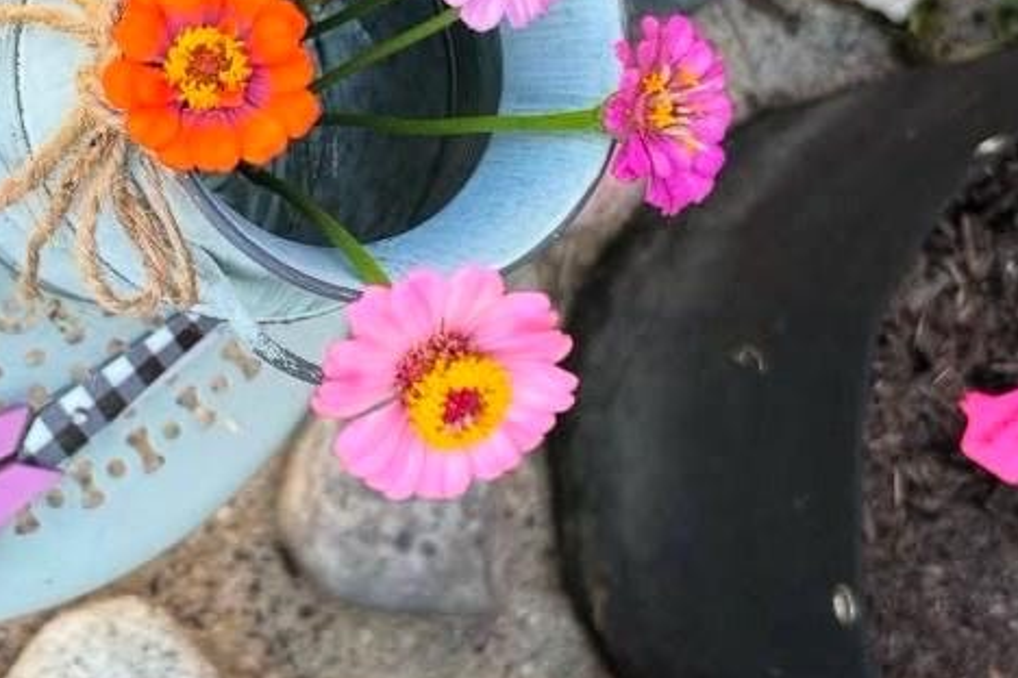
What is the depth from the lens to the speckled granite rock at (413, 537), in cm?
131.7
